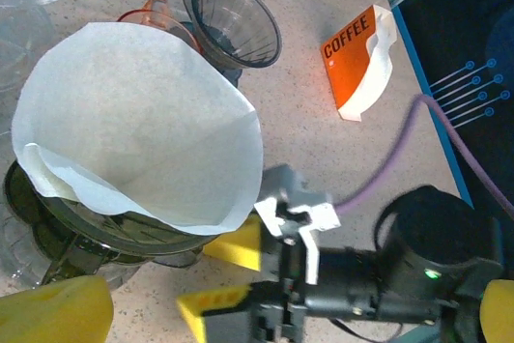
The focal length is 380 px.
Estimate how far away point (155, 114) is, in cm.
20.0
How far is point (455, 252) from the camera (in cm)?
22.5
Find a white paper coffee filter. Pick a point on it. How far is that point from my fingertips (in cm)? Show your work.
Where the fingertips would meet: at (294, 298), depth: about 9.3 cm
White paper coffee filter: at (136, 128), depth: about 20.4 cm
Forward = object depth - fingertip depth = 20.4 - 9.3 = 11.1 cm
Right of the fingertips: about -8.5 cm
Down from the fingertips: about -5.2 cm
Distance = sqrt(forward^2 + right^2 + down^2) = sqrt(11.1^2 + (-8.5)^2 + (-5.2)^2) = 14.9 cm
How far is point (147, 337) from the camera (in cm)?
29.4
